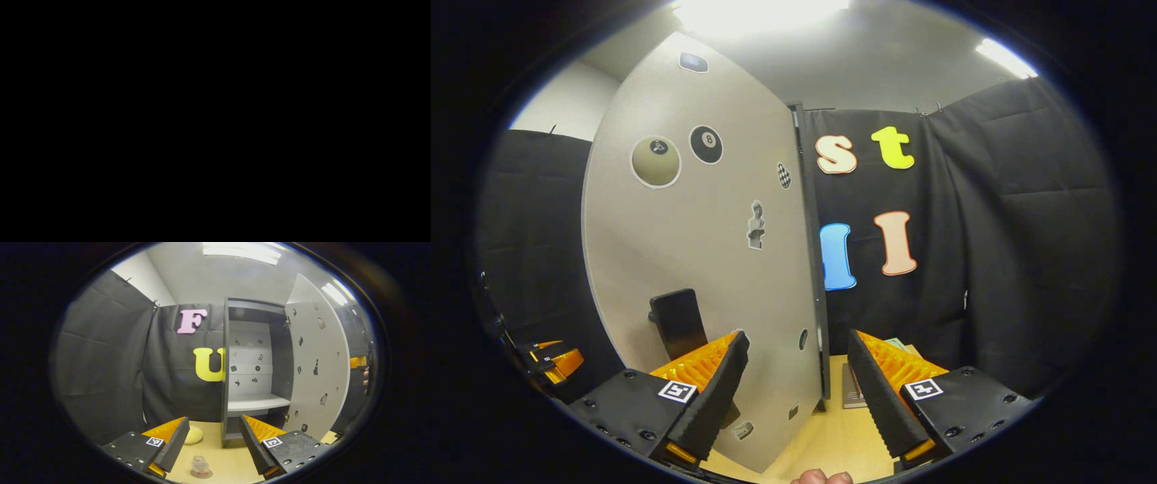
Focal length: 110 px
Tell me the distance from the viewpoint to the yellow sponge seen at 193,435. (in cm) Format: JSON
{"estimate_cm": 51.4}

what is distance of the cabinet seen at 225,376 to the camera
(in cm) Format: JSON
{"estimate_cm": 47.8}

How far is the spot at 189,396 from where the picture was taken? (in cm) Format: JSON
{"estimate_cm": 88.0}

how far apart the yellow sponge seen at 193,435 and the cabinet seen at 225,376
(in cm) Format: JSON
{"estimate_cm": 46.6}

